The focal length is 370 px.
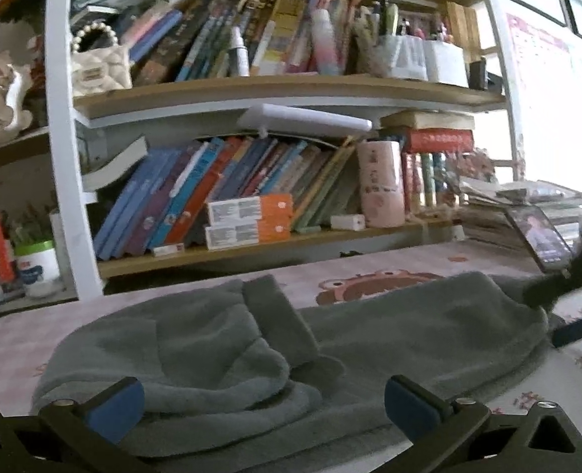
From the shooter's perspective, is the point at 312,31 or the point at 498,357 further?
the point at 312,31

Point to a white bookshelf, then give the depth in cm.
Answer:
(62, 127), 48.7 cm

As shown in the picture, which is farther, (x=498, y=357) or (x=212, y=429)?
(x=498, y=357)

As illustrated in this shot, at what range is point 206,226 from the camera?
0.63 metres

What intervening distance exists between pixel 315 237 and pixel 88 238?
38.6cm

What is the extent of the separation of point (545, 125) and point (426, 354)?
4.685 ft

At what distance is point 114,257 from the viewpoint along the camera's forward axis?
0.63 metres

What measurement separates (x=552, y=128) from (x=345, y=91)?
1113 mm

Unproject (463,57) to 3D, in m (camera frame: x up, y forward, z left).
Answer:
(0.413, 0.706, -0.388)

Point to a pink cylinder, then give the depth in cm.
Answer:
(383, 184), 67.6 cm

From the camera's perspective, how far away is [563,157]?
1.26 metres

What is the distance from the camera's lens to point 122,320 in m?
0.26

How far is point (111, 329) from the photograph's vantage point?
24.9 centimetres

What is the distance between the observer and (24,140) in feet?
1.74

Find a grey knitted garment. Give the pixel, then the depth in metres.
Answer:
[265,344], 0.216 metres

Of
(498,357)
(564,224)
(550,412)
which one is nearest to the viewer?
(550,412)

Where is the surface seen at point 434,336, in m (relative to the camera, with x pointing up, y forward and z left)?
(-0.078, 0.283, -0.119)

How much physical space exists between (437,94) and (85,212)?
0.72 metres

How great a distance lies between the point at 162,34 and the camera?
0.59 meters

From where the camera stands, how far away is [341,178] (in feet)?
2.41
